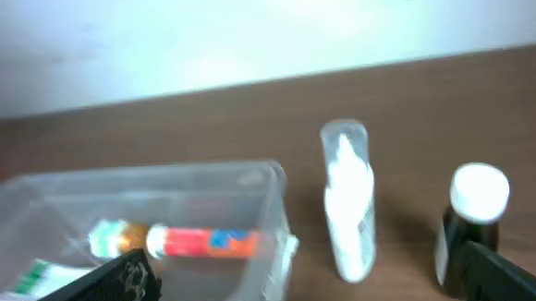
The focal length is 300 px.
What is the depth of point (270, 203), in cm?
22.3
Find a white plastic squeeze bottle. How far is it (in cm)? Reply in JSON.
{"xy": [358, 252], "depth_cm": 23.4}
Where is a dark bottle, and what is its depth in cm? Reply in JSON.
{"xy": [479, 187], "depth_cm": 17.9}
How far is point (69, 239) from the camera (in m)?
0.376
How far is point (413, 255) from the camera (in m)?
0.271
